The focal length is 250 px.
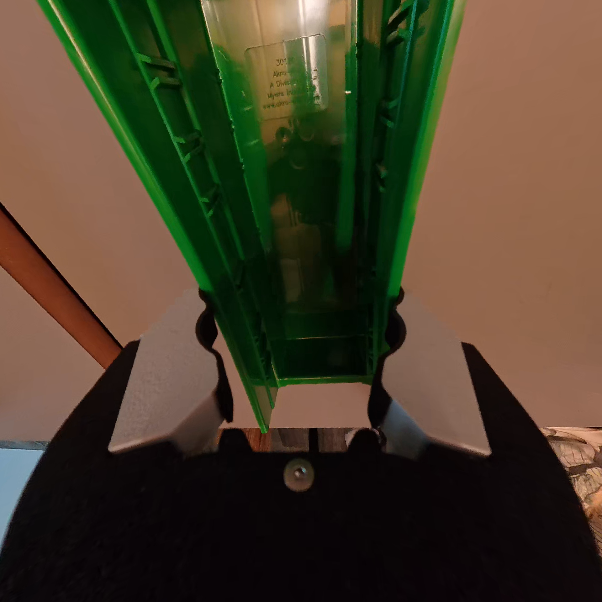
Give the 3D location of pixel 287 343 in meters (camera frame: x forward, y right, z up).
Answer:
(0.241, -0.013, -0.040)

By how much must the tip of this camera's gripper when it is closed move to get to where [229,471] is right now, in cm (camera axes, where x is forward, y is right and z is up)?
(-10.2, -1.4, -4.8)

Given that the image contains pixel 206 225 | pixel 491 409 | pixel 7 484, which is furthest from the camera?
pixel 7 484

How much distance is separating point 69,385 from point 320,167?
403 millimetres

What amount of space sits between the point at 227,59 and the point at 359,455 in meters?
0.183

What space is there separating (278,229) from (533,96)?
0.167 m

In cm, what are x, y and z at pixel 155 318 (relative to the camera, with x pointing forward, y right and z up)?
(27.3, -15.7, -1.9)

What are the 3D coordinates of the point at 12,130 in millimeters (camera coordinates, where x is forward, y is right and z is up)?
(165, -188, 111)

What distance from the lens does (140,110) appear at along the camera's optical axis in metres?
0.086

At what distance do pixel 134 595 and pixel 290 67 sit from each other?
0.625 ft

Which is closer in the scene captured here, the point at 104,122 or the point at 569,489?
the point at 569,489

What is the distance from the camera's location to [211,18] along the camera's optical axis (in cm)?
12.2

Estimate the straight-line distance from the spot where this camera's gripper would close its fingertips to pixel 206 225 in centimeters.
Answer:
6.0

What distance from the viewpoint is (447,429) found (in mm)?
62

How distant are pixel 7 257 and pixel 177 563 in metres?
0.290

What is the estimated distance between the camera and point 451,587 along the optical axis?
38mm

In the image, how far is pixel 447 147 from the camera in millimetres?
162

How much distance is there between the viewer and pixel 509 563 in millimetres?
40

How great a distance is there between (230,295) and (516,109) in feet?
0.651

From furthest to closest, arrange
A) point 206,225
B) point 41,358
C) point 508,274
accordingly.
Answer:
1. point 41,358
2. point 508,274
3. point 206,225

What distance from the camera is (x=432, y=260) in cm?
21.6

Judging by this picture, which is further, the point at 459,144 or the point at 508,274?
the point at 508,274

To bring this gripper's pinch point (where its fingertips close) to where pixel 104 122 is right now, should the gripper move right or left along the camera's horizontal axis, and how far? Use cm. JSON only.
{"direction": "left", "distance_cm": 12.5}

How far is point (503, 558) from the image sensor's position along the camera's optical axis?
0.040 meters

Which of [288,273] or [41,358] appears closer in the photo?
[288,273]

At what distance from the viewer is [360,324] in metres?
0.219

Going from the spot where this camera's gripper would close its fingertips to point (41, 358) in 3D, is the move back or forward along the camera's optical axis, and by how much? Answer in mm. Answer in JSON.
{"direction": "forward", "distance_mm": 137}
